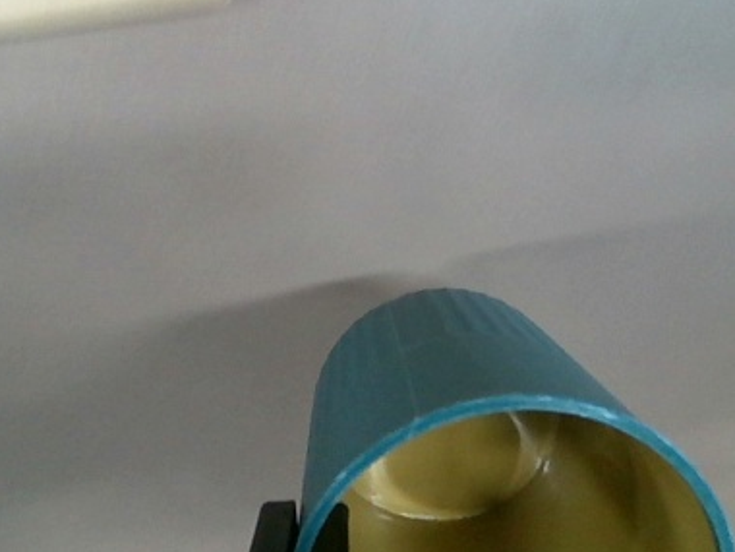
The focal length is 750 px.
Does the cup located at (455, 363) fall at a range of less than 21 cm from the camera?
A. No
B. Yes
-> B
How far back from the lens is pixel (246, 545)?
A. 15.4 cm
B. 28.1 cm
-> B
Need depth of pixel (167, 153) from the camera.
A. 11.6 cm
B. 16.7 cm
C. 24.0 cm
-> C
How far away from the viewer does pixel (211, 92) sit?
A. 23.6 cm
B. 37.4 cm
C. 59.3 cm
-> A
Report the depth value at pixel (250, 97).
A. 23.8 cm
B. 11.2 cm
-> A
